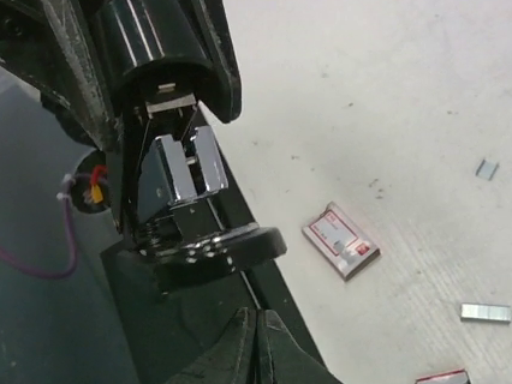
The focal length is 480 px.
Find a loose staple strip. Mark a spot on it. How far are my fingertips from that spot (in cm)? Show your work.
Where the fingertips would meet: at (255, 318), depth ~ 14.9 cm
Loose staple strip: at (484, 313), depth ~ 37.0 cm
Forward = object depth - fingertip depth = 37.0 - 14.9 = 22.1 cm
Right of the fingertips ~ 17.6 cm
Down from the fingertips ~ 2.5 cm
Distance = sqrt(forward**2 + right**2 + down**2) = sqrt(22.1**2 + 17.6**2 + 2.5**2) = 28.4 cm
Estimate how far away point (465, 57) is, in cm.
46.2
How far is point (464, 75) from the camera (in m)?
0.456
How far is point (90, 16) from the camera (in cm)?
12.0
